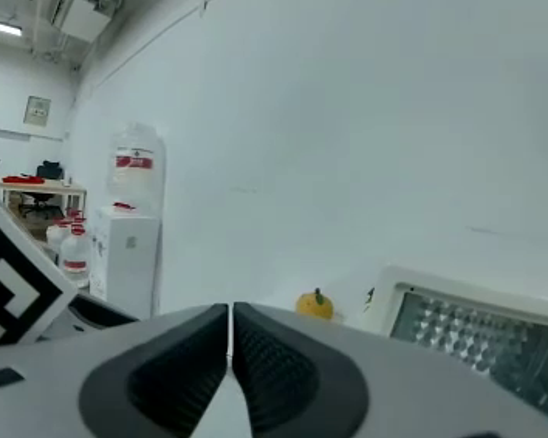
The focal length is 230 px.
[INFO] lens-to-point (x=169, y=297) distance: 43.7 in
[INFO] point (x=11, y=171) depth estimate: 93.9 in
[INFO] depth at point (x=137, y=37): 59.1 in
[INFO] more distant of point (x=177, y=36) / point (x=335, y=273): Point (x=177, y=36)
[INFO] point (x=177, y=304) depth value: 42.2 in
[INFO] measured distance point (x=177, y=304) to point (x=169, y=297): 2.8 in
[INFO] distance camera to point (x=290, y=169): 29.3 in
